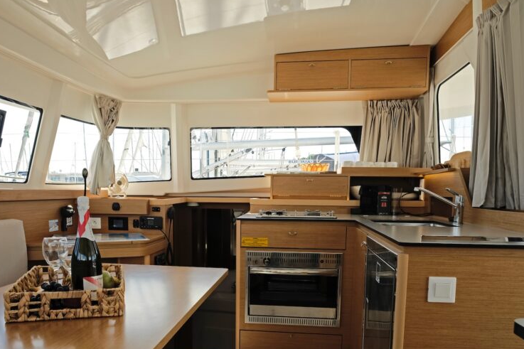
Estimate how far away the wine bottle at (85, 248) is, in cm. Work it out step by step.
Endpoints: (87, 196), (87, 290)
Actual span: about 28.2 cm
Span in pixels = 290 - 196 = 94 px
Focal length: about 400 px
Depth = focal length * actual span / span in pixels = 400 * 28.2 / 94 = 120.0 cm
